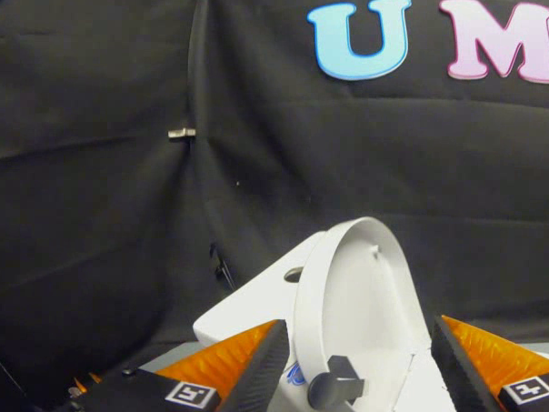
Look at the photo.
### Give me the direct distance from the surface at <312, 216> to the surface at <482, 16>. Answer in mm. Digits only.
924

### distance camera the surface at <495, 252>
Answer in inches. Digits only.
27.8

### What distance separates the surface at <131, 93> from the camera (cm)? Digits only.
89.1

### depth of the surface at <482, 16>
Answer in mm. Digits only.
533

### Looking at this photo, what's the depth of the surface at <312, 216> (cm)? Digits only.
99.0

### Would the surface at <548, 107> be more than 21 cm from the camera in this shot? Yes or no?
Yes.

